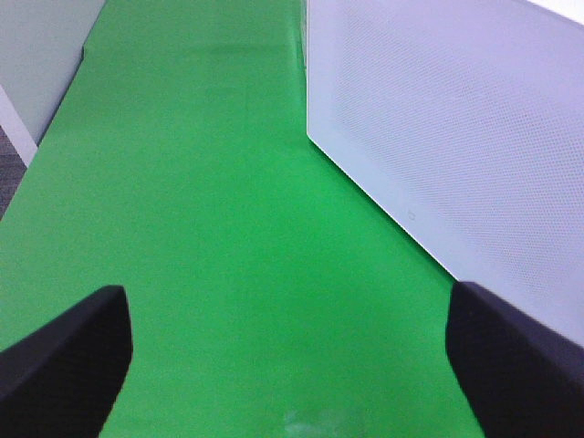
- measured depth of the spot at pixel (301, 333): 400 millimeters
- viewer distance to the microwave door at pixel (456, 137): 348 millimeters
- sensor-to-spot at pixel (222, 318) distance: 413 millimeters
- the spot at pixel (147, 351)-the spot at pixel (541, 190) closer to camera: the spot at pixel (541, 190)
